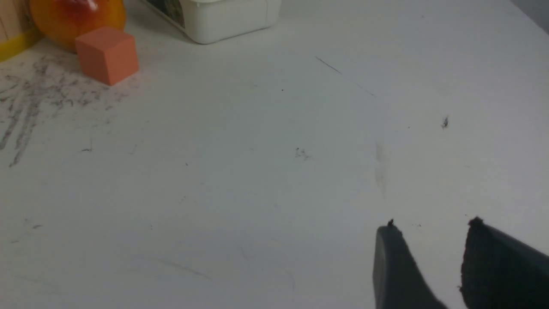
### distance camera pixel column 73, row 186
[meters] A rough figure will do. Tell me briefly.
From the lens, pixel column 73, row 186 is about 0.26 meters away.

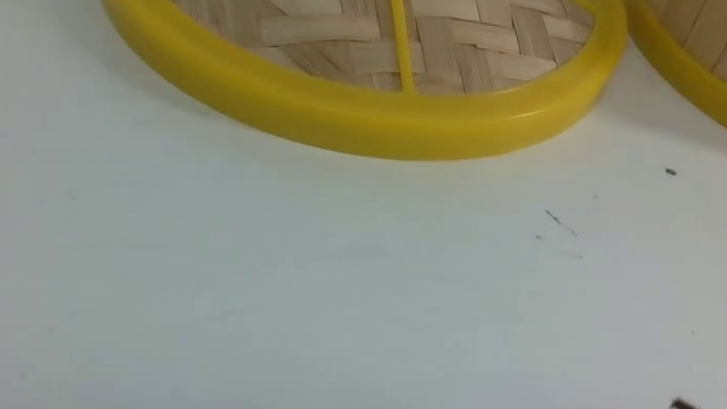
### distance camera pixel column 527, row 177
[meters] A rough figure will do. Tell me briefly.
From the lens, pixel column 527, row 177 is about 0.34 meters away.

